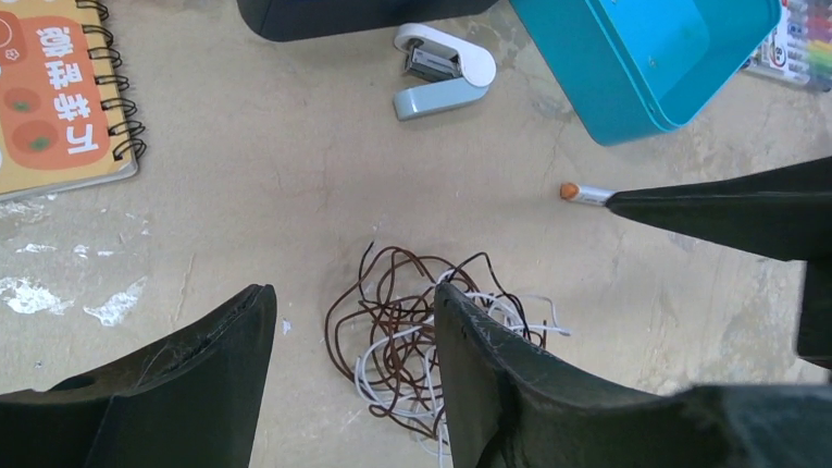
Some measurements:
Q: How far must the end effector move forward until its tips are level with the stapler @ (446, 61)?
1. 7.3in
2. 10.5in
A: 1
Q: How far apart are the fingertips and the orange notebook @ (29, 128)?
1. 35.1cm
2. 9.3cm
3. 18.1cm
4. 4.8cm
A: 3
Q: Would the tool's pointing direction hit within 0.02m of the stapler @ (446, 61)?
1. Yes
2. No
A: 2
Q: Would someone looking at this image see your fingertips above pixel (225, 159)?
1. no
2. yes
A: 1
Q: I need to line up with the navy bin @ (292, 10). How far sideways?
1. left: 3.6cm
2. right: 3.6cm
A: 1
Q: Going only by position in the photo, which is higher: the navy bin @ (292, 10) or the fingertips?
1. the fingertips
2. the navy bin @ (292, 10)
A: 2
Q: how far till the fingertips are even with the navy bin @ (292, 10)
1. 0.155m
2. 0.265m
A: 1
